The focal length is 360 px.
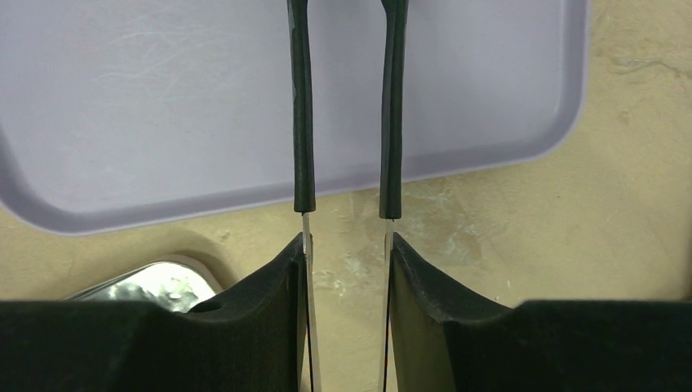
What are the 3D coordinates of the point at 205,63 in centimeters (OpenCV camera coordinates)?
(-7.2, -6.8, 17.3)

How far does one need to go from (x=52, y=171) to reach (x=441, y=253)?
0.219 metres

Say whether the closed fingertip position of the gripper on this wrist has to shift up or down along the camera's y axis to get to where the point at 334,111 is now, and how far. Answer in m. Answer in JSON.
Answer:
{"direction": "up", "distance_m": 0.063}

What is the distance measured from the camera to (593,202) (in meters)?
0.232

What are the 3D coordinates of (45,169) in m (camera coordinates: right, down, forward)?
(-0.155, -0.016, 0.177)

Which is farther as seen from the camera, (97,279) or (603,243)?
(603,243)

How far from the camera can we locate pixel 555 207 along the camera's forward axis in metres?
0.228

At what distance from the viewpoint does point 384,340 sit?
23.9 centimetres

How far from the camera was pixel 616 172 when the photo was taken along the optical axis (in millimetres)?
228

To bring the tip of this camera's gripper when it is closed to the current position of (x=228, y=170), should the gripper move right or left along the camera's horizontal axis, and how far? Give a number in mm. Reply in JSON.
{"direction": "left", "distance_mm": 64}

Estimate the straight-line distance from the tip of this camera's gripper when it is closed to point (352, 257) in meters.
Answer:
0.071

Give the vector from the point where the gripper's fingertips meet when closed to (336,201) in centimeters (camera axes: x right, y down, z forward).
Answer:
(-0.8, -1.6, 5.7)

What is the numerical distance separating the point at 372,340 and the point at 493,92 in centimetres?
17.2

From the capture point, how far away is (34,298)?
0.646ft

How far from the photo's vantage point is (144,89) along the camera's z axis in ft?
0.566

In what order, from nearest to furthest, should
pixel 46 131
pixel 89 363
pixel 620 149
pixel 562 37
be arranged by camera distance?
pixel 89 363
pixel 46 131
pixel 562 37
pixel 620 149

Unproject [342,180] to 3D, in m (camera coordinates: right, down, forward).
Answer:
(-0.006, -0.012, 0.198)

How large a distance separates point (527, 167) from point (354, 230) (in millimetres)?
113

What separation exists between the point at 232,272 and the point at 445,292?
0.158 m

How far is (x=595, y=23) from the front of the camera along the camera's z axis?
7.79 inches

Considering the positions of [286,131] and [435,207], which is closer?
[286,131]

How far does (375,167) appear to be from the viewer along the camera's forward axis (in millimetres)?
200

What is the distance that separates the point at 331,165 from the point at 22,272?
179 millimetres

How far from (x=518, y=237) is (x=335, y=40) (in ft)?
0.543

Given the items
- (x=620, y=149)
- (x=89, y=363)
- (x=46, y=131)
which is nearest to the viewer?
(x=89, y=363)

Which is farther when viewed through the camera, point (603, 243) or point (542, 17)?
point (603, 243)

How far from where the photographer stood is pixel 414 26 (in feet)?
0.596
